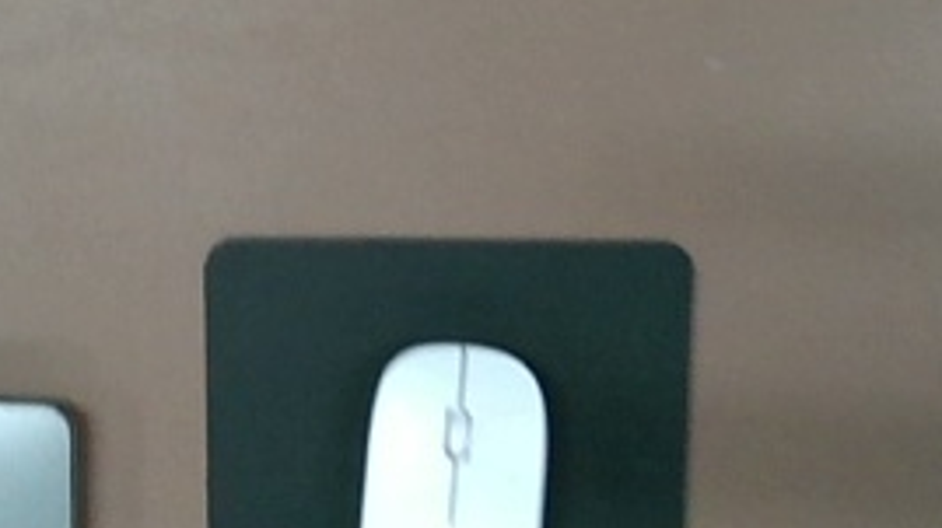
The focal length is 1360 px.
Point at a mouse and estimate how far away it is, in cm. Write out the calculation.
Location: (456, 424)
Opposite edges: (361, 505), (539, 516)
Size in the image = √((539 − 361)² + (516 − 505)²) = 178 px
Real size ≈ 5.8 cm
Depth = focal length × real size / size in the image = 1360 × 5.8 / 178 = 44.3 cm
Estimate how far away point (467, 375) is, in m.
0.441
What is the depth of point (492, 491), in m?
0.442
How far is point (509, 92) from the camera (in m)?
0.447
